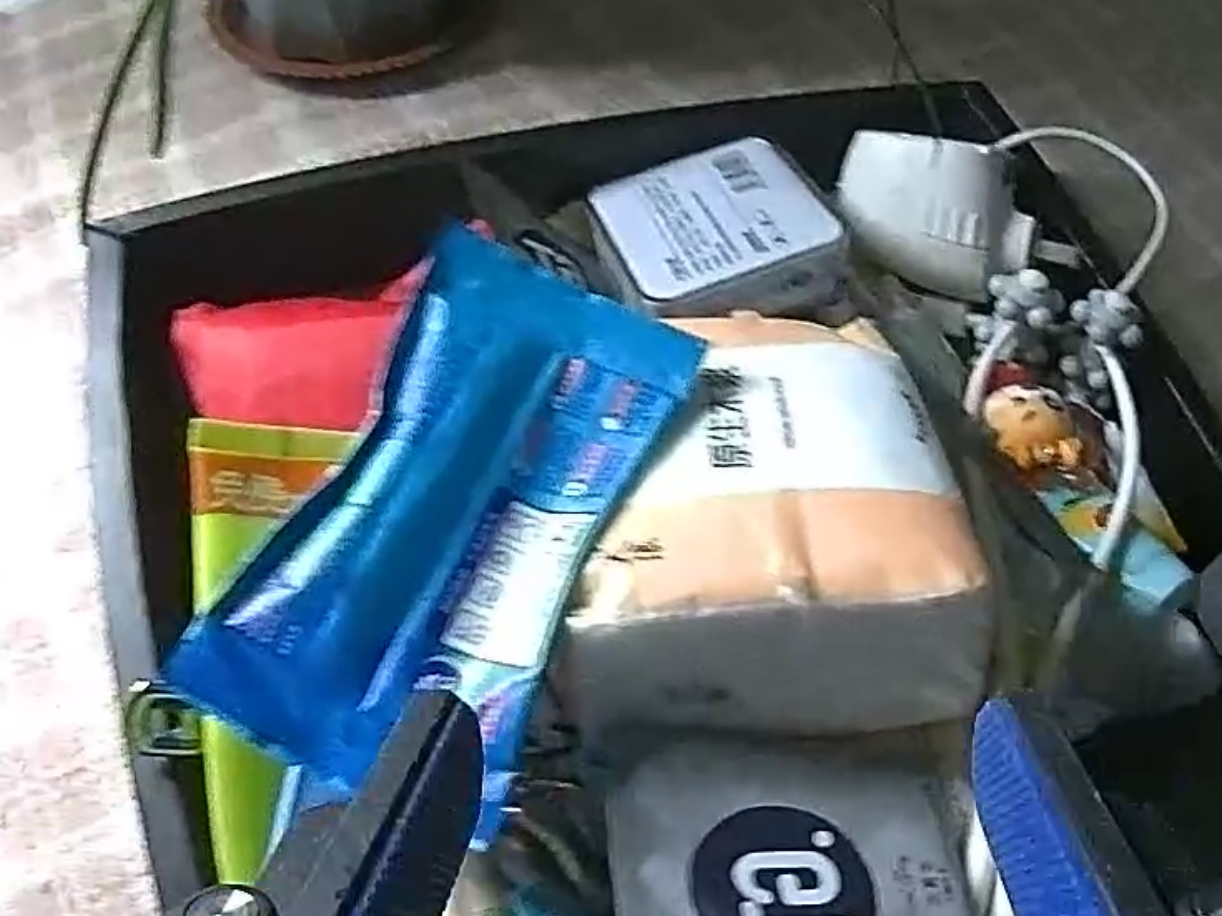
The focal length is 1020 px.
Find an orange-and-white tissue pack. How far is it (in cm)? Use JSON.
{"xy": [783, 544], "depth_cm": 20.2}
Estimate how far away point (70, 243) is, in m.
0.33
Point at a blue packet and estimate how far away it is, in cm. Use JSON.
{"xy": [434, 494], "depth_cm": 20.1}
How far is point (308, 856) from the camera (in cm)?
8.0
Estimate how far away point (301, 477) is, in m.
0.22
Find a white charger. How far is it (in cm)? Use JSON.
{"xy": [925, 203], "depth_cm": 32.8}
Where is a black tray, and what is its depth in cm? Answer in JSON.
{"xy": [110, 477], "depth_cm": 23.4}
